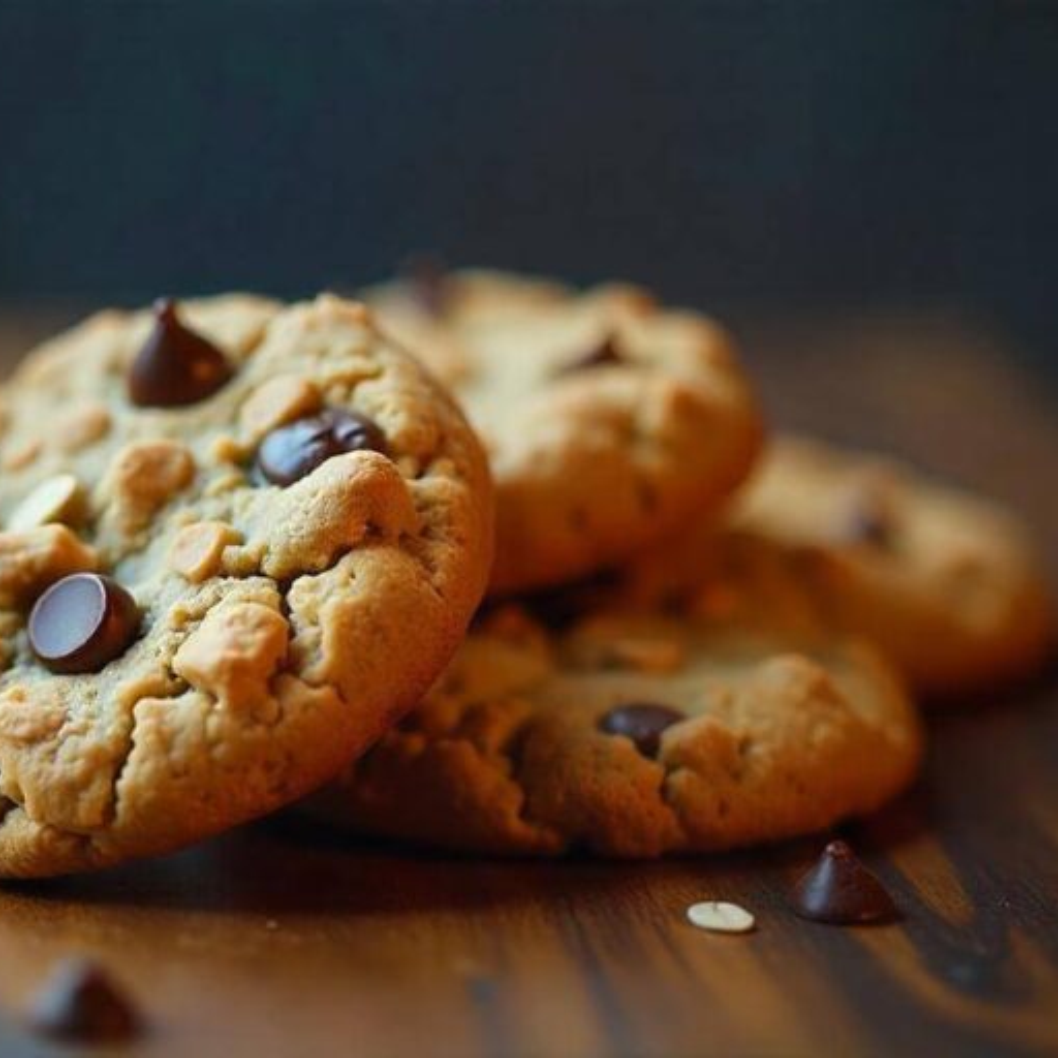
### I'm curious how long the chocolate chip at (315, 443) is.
I'd put the chocolate chip at (315, 443) at 1.4 cm.

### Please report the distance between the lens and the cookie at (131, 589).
Maybe 37.8 cm.

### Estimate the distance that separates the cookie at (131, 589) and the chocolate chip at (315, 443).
They're about 2.6 cm apart.

